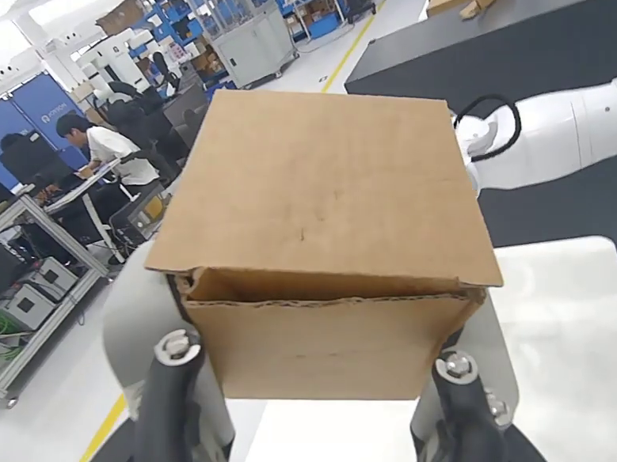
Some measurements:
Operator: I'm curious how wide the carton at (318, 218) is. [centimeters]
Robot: Just about 8.4 cm.
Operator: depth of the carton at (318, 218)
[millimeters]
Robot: Maybe 98 mm.
